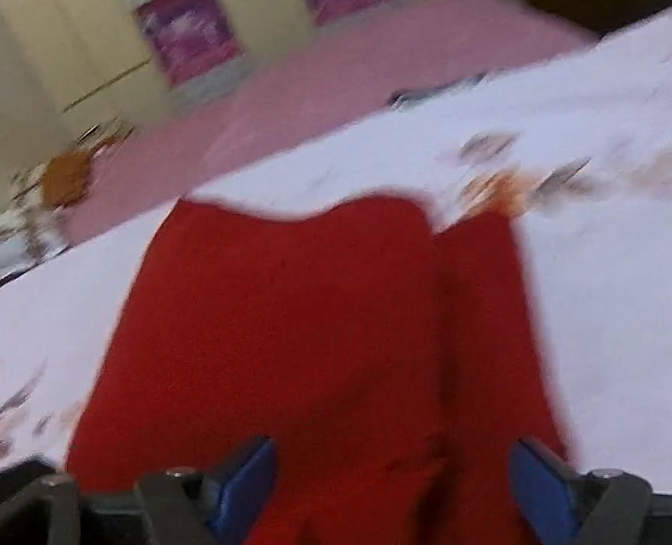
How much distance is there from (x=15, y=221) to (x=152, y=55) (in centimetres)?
130.5

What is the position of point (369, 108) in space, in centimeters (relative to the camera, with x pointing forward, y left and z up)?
(117.6, -6.6, 35.1)

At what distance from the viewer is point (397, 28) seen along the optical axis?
168.1 centimetres

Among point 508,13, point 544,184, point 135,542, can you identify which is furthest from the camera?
point 508,13

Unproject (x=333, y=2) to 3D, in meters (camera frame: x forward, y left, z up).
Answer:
(2.394, 0.036, 1.239)

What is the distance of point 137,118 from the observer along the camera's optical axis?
2.636 metres

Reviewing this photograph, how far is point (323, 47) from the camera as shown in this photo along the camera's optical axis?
1.835 metres

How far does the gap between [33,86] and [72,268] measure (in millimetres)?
2383

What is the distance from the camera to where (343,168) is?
1.503ft

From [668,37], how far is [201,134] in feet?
5.104

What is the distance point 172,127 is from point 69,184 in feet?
1.441

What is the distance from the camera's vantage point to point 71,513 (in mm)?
76

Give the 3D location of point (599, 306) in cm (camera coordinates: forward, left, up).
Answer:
(24.2, -12.2, -1.4)

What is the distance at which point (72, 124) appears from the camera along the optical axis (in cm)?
261.0

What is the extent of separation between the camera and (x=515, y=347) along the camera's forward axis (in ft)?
0.733

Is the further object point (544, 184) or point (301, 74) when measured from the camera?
point (301, 74)

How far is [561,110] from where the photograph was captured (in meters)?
0.395

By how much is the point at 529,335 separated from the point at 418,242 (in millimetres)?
68

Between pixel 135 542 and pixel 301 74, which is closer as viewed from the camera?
pixel 135 542

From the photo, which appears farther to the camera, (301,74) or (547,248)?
(301,74)

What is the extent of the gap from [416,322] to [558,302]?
81 mm

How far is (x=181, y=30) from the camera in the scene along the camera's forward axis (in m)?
2.411

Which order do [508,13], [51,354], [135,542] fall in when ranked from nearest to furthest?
1. [135,542]
2. [51,354]
3. [508,13]
